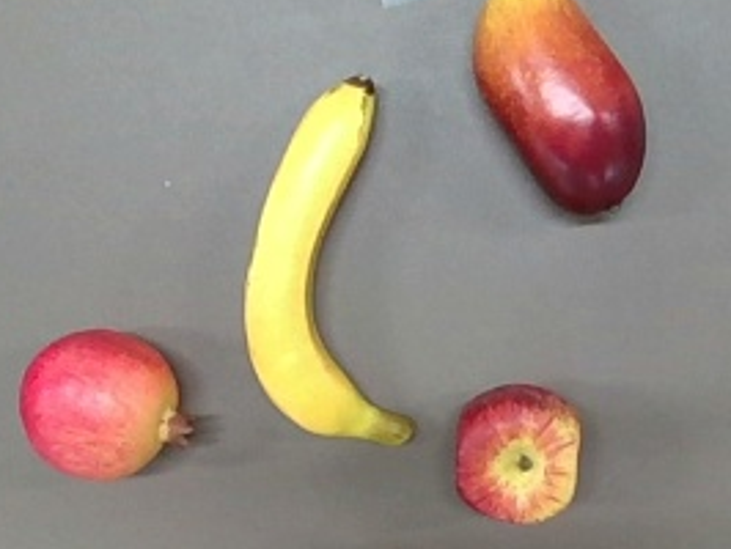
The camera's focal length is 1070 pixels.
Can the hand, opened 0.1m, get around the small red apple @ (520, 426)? yep
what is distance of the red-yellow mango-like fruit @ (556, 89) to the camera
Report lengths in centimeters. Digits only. 49.0
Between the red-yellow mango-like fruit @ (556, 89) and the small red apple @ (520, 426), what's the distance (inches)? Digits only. 6.3
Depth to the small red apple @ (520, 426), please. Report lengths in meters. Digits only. 0.511
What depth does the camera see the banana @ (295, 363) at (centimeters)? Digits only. 53.9
